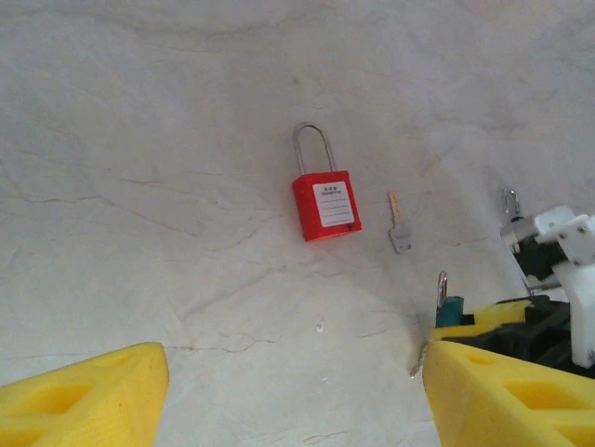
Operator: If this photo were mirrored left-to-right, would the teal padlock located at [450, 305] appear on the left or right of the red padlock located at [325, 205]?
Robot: left
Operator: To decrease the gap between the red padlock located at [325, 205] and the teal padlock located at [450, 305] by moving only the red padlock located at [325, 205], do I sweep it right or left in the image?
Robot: right
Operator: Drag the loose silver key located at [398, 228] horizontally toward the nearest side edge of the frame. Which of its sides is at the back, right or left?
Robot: left
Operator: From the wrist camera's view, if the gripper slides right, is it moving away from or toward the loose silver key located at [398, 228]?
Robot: toward
